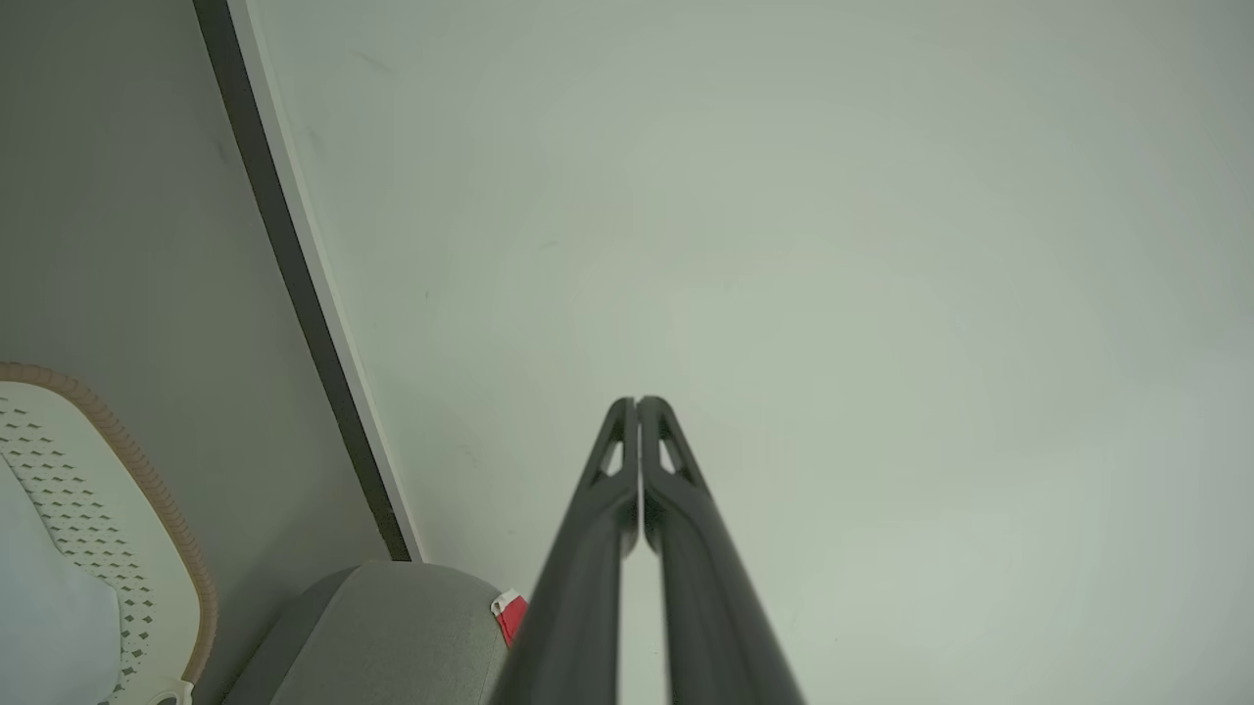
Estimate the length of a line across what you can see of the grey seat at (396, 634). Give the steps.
Real size ≈ 29.5 cm
Endpoints: (269, 634), (500, 634)
Apparent size = 500 - 269 = 231 px
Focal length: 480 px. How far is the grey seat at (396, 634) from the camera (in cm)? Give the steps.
Distance from the camera = focal length × real size / apparent size = 480 × 29.5 / 231 = 61.3 cm
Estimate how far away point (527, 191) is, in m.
0.590
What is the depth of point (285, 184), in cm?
58.1
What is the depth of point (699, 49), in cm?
50.9
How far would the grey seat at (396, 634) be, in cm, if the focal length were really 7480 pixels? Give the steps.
Distance from the camera = focal length × real size / apparent size = 7480 × 29.5 / 231 = 955.2 cm
